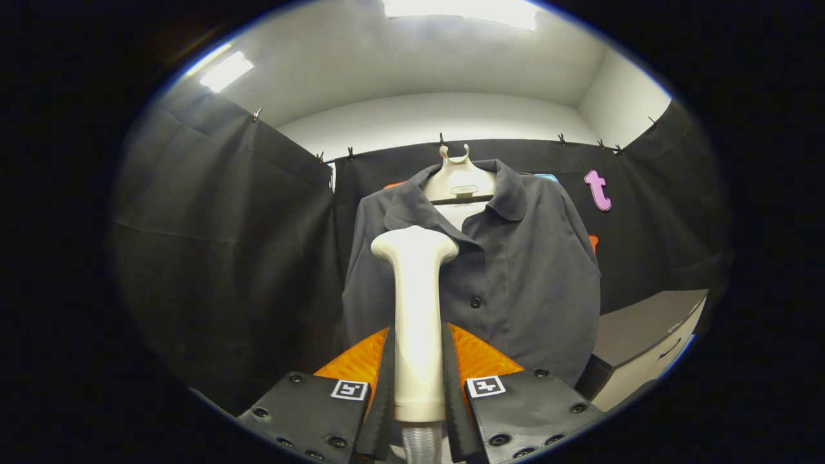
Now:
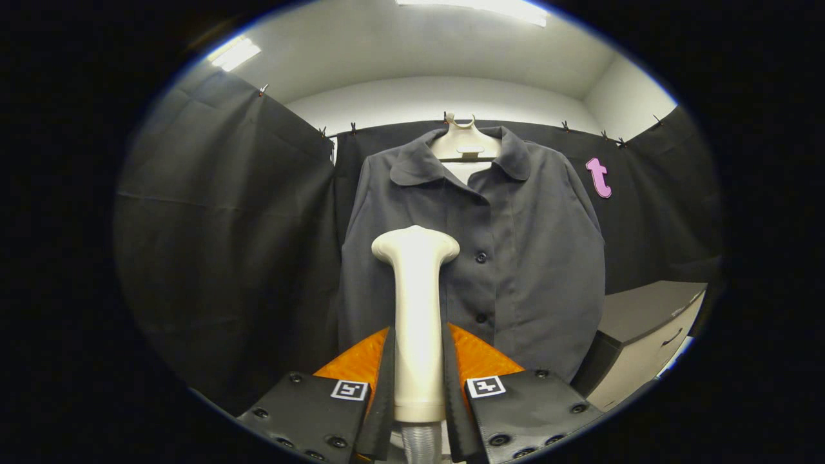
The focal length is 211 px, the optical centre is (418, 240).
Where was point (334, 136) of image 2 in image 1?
[332, 162]
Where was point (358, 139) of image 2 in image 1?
[356, 164]
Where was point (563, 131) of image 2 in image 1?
[560, 144]
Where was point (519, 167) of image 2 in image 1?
[514, 208]
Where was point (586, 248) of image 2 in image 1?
[582, 284]
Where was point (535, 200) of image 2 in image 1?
[530, 240]
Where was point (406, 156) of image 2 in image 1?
[400, 200]
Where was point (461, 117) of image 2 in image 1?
[457, 139]
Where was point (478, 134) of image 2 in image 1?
[473, 168]
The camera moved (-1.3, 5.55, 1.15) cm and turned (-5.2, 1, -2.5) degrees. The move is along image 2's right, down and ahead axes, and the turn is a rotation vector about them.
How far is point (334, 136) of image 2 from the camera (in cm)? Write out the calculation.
Match in image 1: (332, 162)
Lens distortion: too large to triangulate
Depth: about 121.6 cm
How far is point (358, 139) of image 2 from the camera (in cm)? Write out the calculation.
Match in image 1: (356, 164)
Lens distortion: too large to triangulate
Depth: about 117.8 cm
